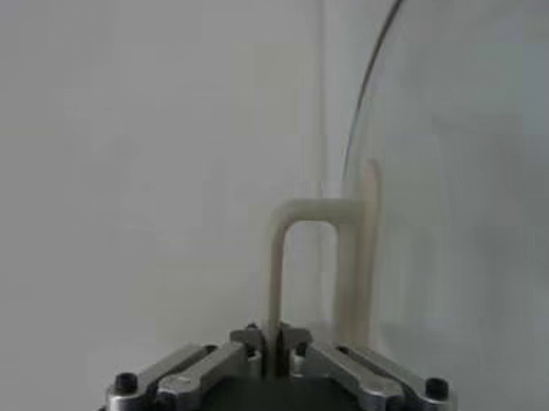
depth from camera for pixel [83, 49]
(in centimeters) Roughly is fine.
I'd say 45 cm.
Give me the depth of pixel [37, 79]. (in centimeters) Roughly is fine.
It's about 45 cm away.
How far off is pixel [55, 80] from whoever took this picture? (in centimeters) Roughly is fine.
It's roughly 45 cm from the lens.
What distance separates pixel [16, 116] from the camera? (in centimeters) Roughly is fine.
Somewhere near 45 cm.
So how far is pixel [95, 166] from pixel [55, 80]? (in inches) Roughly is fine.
Approximately 4 in.
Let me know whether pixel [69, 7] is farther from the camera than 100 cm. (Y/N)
N
